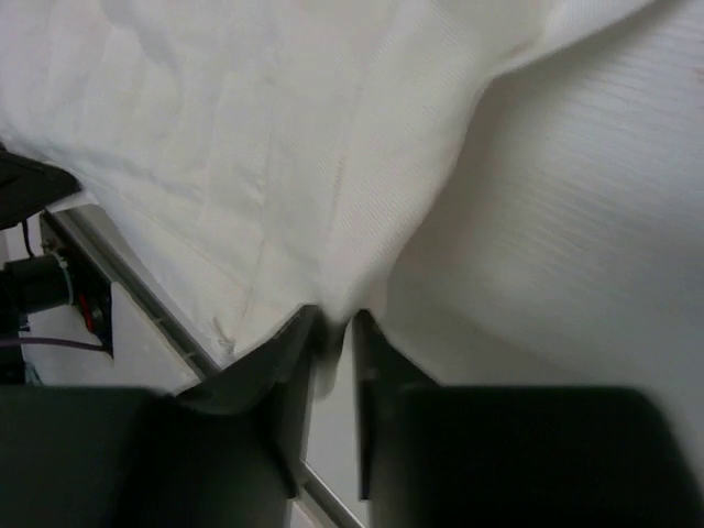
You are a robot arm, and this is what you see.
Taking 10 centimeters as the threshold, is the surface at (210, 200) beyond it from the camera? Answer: Yes
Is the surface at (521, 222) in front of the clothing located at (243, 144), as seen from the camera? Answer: Yes
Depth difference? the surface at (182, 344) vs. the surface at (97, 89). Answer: 11.8 centimeters
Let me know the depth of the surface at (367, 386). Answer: 8.2 centimeters
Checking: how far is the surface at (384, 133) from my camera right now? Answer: 14.2 centimeters
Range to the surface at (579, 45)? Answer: 13.4 centimeters
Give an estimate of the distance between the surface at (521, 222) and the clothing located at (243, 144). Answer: 13.9 centimeters
